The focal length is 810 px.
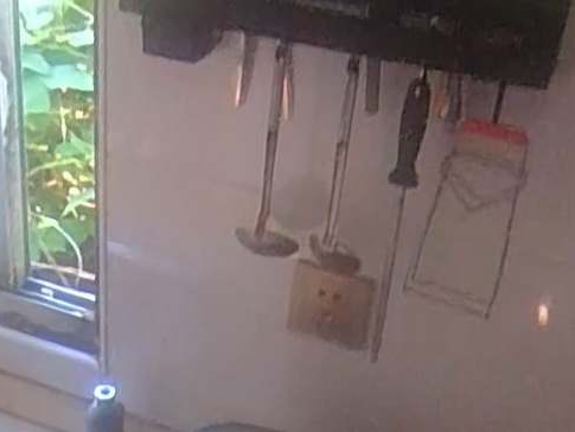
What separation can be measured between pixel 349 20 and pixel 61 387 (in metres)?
0.652

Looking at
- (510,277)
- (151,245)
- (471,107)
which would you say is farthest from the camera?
(151,245)

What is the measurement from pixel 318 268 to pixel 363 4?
32.4cm

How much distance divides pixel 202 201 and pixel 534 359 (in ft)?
1.362

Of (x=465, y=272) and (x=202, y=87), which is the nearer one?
(x=465, y=272)

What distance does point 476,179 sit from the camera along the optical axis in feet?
2.328

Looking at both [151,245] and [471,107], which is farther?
[151,245]

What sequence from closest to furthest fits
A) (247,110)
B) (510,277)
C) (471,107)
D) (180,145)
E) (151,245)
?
(471,107) < (510,277) < (247,110) < (180,145) < (151,245)

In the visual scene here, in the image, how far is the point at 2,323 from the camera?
3.498ft

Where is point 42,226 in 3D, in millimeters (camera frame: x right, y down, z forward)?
(-595, 24, 1942)

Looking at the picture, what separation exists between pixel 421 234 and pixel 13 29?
1.839 feet

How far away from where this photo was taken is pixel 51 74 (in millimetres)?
1975

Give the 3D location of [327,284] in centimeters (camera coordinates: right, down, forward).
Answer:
(4.3, 7.2, 86.3)

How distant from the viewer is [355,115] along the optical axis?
2.529ft

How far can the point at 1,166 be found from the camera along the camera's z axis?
104.5 cm

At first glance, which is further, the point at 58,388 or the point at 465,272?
the point at 58,388

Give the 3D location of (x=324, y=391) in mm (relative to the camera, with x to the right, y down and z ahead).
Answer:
(42, 201, 935)

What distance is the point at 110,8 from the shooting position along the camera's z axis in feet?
2.822

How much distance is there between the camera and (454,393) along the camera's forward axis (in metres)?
0.855

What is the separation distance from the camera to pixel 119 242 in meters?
1.068

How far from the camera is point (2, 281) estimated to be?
1085 mm

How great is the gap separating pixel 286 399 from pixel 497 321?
0.978 feet

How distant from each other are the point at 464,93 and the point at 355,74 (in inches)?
3.85
